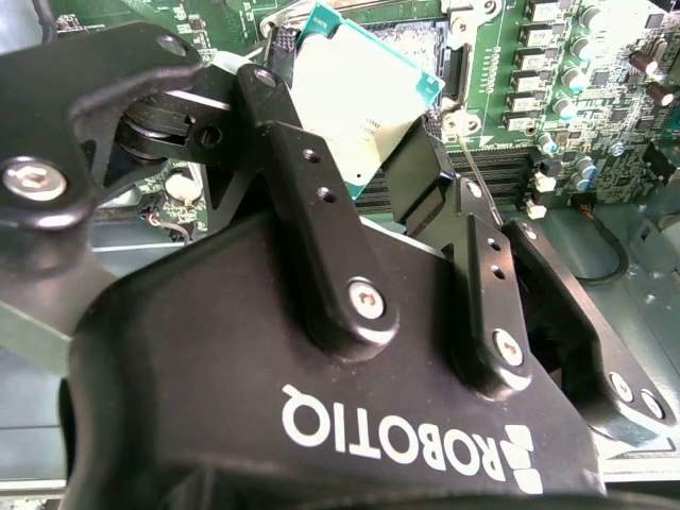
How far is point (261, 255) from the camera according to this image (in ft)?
0.252

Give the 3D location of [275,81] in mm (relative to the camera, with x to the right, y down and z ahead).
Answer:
(-18, -49, 120)

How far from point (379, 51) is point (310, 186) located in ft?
0.279

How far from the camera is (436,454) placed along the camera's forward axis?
0.215 feet

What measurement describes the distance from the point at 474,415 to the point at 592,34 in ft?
0.625

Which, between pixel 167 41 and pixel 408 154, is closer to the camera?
pixel 167 41

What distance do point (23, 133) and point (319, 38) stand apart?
0.104 m

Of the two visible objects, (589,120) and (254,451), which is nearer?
(254,451)

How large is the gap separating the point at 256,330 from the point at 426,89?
12.3 centimetres

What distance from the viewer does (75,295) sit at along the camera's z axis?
64 mm

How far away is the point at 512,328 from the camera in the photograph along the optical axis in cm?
8.6

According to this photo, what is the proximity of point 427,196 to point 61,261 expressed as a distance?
11.2 cm

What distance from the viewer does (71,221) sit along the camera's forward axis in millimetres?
62

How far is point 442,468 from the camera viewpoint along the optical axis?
0.212 ft

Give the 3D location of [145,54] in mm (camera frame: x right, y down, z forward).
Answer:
(-45, -46, 97)

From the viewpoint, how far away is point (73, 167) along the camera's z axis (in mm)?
67

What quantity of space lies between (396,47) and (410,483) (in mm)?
179

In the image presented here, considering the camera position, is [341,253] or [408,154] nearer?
[341,253]

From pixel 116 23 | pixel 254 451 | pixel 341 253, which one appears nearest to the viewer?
pixel 254 451

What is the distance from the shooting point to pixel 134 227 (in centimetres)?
28.1

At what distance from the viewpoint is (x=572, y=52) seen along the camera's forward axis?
0.191 metres

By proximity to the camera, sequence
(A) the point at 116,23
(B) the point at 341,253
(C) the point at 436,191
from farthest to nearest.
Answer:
(A) the point at 116,23
(C) the point at 436,191
(B) the point at 341,253

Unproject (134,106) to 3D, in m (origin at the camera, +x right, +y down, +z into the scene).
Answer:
(-0.050, -0.036, 0.104)
